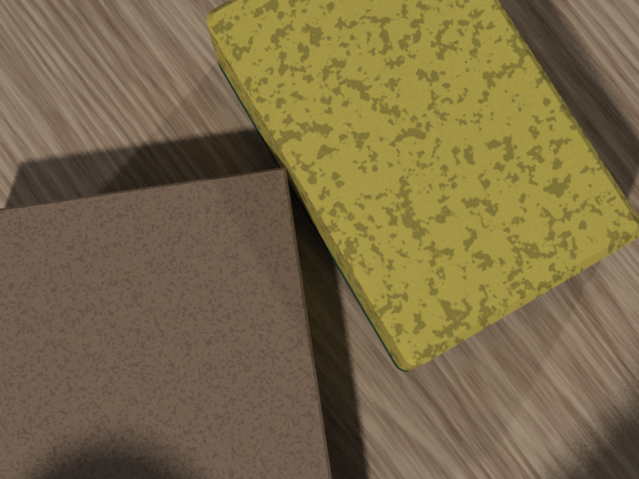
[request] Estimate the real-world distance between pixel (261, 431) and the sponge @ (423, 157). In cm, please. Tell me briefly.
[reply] ~8 centimeters
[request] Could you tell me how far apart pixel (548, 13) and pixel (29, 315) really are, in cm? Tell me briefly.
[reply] Roughly 18 centimeters.
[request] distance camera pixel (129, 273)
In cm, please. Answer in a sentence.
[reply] I'd say 27 centimeters.
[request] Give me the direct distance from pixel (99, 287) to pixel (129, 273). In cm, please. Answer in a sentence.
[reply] It comes to 1 centimeter.
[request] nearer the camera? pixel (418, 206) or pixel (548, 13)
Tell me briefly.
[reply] Looks like pixel (418, 206).
